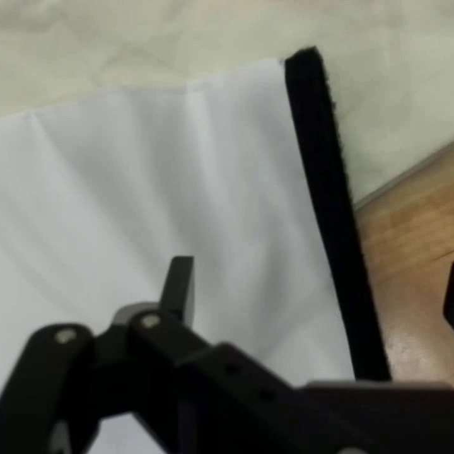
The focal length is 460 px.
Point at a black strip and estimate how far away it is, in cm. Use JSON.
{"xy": [309, 101], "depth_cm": 17.5}
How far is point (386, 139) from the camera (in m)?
0.184
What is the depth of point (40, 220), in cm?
21.7
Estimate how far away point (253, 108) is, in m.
0.191
